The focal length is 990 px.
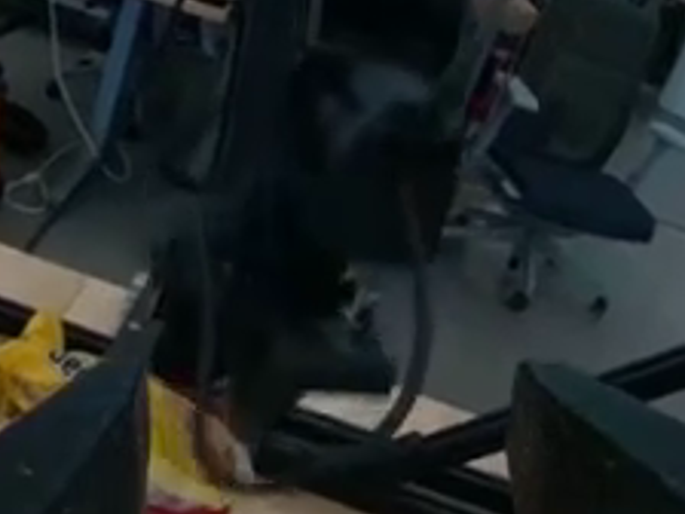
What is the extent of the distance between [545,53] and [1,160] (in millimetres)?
1928

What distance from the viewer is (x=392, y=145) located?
409mm

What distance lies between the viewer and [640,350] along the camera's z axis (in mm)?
3460

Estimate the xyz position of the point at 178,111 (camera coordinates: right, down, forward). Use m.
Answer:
(-0.602, -0.530, 3.565)

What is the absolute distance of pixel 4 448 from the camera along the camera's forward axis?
0.079 meters

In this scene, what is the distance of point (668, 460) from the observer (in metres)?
0.082

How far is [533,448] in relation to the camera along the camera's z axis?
0.100 metres

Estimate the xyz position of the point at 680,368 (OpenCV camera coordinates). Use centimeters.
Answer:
(21.4, 7.1, 65.7)

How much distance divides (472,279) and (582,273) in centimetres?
61.5

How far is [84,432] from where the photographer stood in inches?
3.24

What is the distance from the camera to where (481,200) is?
380.5 cm

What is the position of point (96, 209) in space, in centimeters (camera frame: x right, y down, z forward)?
(-74.6, -14.3, 293.0)

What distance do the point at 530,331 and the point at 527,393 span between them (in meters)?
3.290

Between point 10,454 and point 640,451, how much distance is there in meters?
0.051

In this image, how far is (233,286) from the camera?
0.449 metres

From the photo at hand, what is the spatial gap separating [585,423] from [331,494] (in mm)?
639

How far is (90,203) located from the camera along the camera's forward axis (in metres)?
2.956
